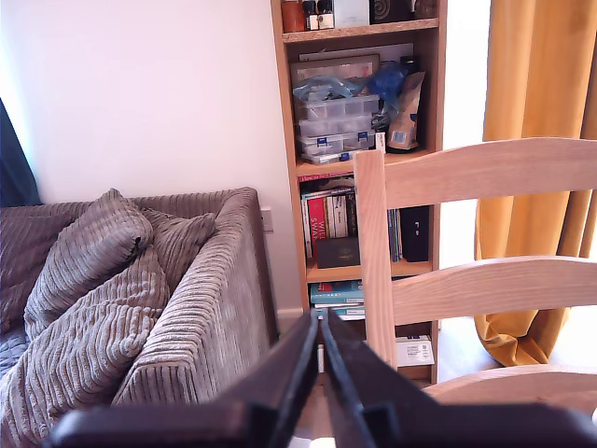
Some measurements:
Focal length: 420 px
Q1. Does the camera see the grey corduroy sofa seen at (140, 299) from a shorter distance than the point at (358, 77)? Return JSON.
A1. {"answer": true}

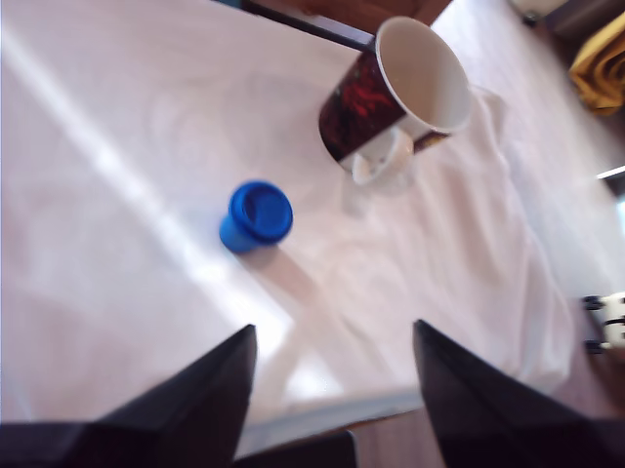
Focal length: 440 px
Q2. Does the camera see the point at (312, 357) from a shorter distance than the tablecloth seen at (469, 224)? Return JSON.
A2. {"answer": true}

